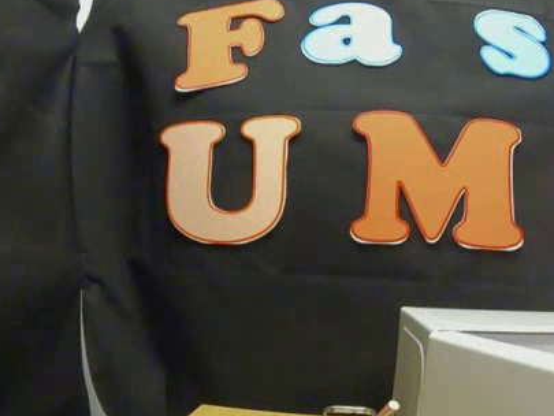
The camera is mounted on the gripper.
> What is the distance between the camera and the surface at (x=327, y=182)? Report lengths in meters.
It's roughly 0.922 meters from the lens.
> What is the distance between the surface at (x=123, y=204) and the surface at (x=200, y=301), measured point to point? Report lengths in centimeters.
Estimated: 33.2 centimeters.
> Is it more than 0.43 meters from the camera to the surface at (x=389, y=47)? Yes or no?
Yes
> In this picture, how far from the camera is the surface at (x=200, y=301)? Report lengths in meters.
I'd estimate 0.943 meters.
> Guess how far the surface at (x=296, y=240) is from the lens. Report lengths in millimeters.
Maybe 915 millimeters.
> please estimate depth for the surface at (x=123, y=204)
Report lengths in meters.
Maybe 1.023 meters.
